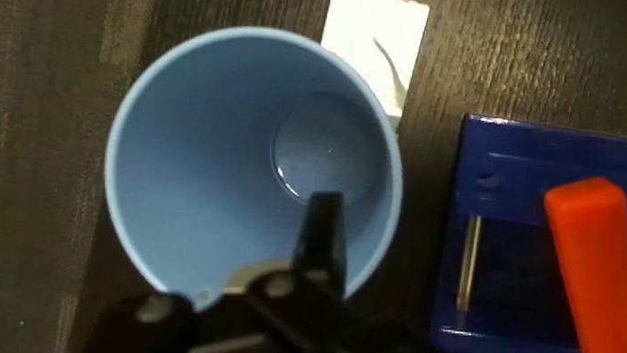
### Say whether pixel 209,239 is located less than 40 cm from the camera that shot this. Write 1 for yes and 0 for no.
1

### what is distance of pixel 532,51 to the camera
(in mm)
I'd say 309 mm.

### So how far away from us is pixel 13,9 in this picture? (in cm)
Pixel 13,9 sits about 143.3 cm away.

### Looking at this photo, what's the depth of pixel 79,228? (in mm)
1456 mm.

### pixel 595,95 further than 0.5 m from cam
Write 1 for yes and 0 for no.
0

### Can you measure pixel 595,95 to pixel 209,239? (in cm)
They're about 19.2 cm apart.

